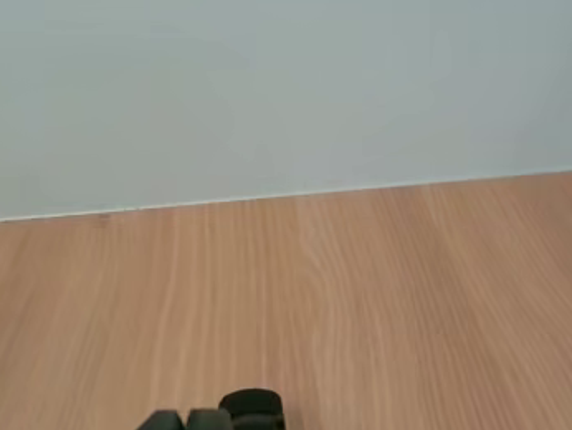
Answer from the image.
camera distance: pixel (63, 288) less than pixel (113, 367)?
no
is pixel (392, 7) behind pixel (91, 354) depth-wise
yes
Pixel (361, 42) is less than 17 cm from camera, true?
no
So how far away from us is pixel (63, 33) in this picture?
37.3 cm
